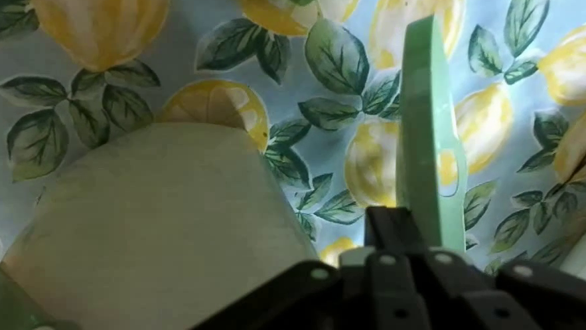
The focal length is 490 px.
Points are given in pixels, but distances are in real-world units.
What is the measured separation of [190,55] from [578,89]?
0.30 meters

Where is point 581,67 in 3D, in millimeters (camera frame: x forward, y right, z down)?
(367, 219, -74)

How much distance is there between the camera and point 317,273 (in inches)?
4.64

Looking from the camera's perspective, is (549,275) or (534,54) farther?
(534,54)

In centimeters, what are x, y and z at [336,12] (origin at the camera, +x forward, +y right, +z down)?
(29.8, 2.7, -9.3)

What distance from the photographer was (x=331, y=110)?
33.5 centimetres

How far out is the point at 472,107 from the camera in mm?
360

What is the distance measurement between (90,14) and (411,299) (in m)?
0.24

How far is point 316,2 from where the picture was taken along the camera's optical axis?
291 millimetres

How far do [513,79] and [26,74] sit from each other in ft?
1.05

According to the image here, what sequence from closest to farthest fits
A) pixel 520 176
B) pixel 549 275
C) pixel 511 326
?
pixel 511 326 → pixel 549 275 → pixel 520 176

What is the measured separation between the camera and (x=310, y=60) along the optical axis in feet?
1.02

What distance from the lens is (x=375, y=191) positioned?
38.2 centimetres

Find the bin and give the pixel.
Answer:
[167,222]

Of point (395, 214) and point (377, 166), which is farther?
point (377, 166)

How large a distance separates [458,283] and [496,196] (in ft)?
1.09

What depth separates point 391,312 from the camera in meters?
0.10

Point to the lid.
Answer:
(422, 137)

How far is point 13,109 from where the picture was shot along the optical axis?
0.29m
